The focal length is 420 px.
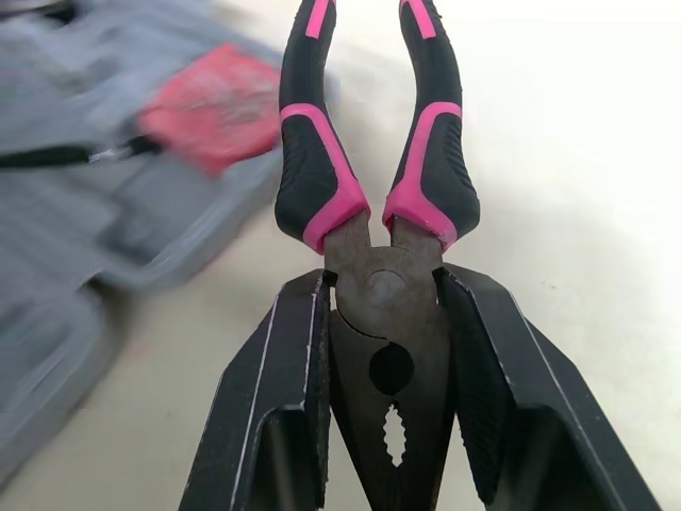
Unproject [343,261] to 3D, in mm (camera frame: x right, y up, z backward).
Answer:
(0, -1, -88)

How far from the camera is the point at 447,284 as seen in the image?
3.31 inches

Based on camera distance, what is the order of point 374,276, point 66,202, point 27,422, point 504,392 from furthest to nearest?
1. point 66,202
2. point 27,422
3. point 374,276
4. point 504,392

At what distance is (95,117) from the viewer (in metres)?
0.184

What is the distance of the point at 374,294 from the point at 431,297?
0.45 inches

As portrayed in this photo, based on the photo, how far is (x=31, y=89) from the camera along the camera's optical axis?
190mm

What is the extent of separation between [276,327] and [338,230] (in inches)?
1.32

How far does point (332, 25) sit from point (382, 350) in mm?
96

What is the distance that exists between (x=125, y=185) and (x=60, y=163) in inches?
1.07

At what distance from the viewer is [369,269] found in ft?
0.283

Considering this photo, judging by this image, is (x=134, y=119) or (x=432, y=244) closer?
(x=432, y=244)

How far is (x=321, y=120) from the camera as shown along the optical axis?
0.346 feet

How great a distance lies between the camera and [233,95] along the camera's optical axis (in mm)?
179

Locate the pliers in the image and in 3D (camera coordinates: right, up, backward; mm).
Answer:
(385, 290), at (9, -7, -84)

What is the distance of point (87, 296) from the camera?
131 millimetres

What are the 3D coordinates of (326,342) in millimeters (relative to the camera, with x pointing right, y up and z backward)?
(-3, -16, -78)

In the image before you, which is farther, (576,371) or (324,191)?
(324,191)

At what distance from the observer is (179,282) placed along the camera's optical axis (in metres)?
0.142
